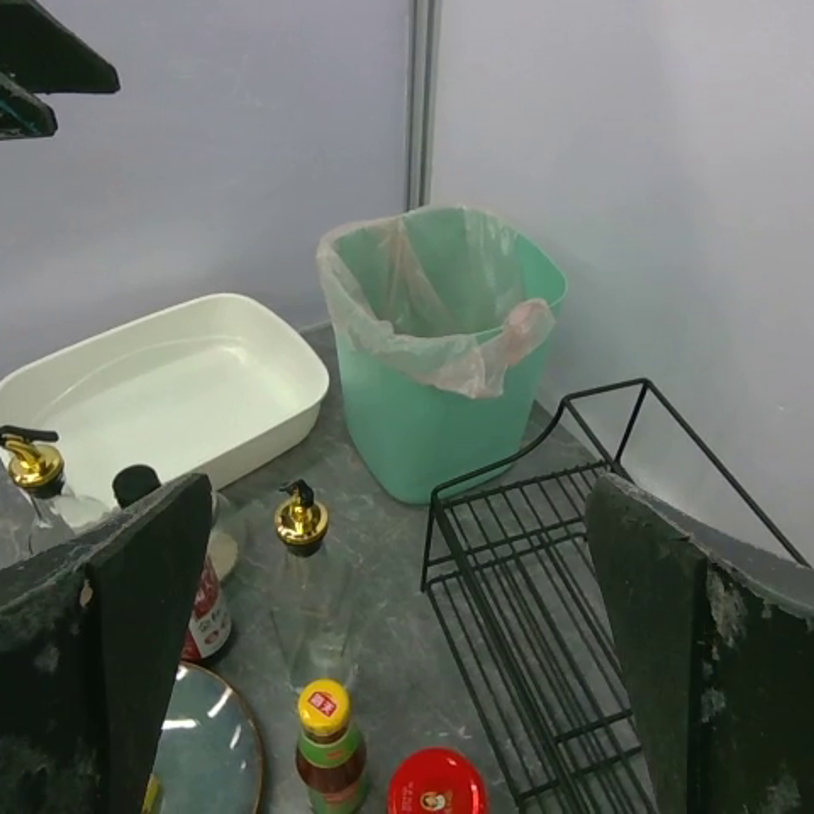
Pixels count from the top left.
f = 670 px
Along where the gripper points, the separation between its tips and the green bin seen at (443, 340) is 330 millimeters.
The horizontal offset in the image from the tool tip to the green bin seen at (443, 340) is 39 millimeters to the right.
